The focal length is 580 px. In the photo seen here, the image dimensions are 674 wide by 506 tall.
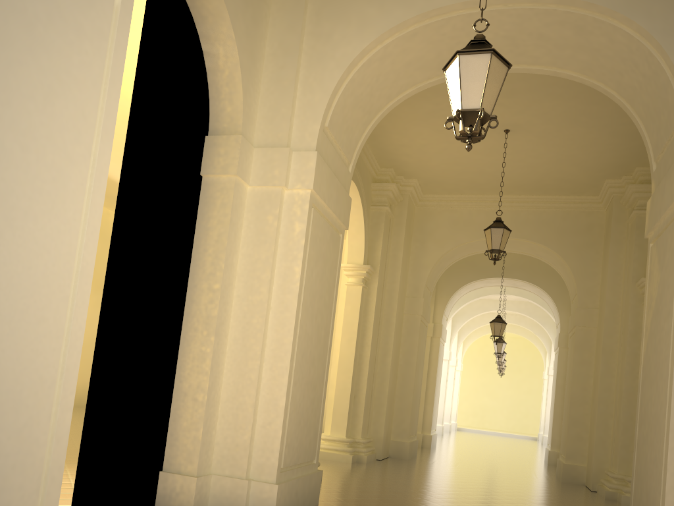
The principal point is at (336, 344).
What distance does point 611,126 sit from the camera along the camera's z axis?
10101 mm

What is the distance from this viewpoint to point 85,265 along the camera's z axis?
3102mm

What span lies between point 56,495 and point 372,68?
567 centimetres

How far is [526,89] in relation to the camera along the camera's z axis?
9260 millimetres

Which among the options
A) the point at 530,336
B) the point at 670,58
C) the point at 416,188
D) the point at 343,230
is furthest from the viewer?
the point at 530,336

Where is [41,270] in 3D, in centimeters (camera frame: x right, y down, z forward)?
(-144, -36, 281)

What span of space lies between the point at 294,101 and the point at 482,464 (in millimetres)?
11351

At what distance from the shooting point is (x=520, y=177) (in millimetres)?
12747

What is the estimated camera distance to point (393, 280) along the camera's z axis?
537 inches

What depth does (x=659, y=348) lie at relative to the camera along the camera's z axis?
562cm

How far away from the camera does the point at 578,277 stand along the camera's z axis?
44.0 ft

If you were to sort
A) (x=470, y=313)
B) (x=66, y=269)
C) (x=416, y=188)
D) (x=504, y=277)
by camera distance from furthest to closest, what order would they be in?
(x=470, y=313) > (x=504, y=277) > (x=416, y=188) > (x=66, y=269)

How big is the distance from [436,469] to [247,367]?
25.4 feet

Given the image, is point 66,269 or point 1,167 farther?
point 66,269

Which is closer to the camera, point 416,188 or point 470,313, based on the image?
point 416,188

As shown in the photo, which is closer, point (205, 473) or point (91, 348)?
point (205, 473)

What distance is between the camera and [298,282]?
20.3ft

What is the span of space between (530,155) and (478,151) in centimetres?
105

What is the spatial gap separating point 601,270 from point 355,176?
6.21m

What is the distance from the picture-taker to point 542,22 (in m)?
6.16

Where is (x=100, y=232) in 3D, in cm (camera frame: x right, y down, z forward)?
(-790, -376, 1924)

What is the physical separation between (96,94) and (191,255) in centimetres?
308

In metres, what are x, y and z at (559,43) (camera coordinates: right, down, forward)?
(2.47, -3.36, 6.41)
